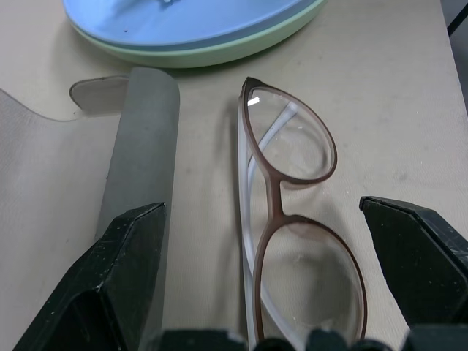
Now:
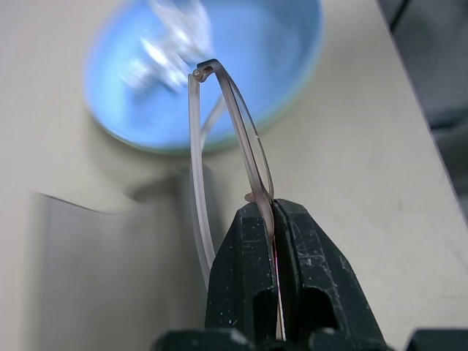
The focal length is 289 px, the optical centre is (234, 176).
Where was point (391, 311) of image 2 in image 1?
[386, 310]
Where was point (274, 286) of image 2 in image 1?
on the gripper
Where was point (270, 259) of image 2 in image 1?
on the gripper
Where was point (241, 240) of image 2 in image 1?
on the gripper
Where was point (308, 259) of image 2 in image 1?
on the gripper
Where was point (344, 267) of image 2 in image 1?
on the gripper
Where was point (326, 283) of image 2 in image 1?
on the gripper
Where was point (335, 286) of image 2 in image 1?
on the gripper
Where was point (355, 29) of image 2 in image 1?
out of view
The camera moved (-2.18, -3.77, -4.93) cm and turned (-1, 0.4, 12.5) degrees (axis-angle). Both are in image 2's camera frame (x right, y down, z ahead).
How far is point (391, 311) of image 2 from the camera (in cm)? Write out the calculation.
Same point in image 1: (386, 310)
Lens distortion: small
With the camera's turn undone = (386, 310) rotated by (1, -0.4, -12.5) degrees = (407, 268)
Parallax in y = 268 − 311 = -43 px
Pixels from centre = 268 − 176 = 92 px
Depth = (focal length × move down − pixels from centre × move ahead) ÷ parallax = (289 × (-3.77) − 92 × (-4.93)) ÷ (-43) = (-1089.53 − (-453.56)) ÷ (-43) = -635.97 ÷ (-43) = 14.8 cm
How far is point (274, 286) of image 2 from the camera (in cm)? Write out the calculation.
Same point in image 1: it moves with the camera, so can't triangulate
Estimated depth ≈ 6.3 cm
